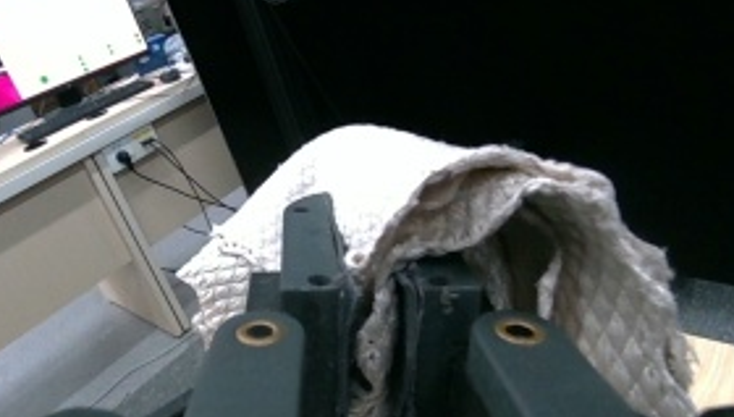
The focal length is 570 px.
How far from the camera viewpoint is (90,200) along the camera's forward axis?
154.6 cm

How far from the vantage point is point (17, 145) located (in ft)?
5.115

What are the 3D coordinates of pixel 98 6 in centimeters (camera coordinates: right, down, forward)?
(-88.0, -66.2, 177.0)

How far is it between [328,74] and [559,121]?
1.891 ft

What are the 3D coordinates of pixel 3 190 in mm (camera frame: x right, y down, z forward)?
(-913, -46, 1339)

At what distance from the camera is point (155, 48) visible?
1982 millimetres

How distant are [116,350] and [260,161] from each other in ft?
2.921

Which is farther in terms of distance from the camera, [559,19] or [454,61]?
[454,61]

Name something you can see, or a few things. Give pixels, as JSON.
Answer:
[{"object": "beige quilted cloth", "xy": [488, 232]}]

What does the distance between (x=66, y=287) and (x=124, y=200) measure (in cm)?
29.2

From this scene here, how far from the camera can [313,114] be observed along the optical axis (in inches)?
61.01

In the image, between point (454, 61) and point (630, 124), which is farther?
point (454, 61)

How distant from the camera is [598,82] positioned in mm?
1116

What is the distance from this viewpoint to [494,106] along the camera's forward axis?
1260 millimetres

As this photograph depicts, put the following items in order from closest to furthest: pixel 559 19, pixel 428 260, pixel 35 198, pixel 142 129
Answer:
1. pixel 428 260
2. pixel 559 19
3. pixel 35 198
4. pixel 142 129

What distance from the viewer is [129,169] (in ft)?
5.273

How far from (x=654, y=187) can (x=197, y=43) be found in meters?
1.083

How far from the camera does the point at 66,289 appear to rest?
1533 mm
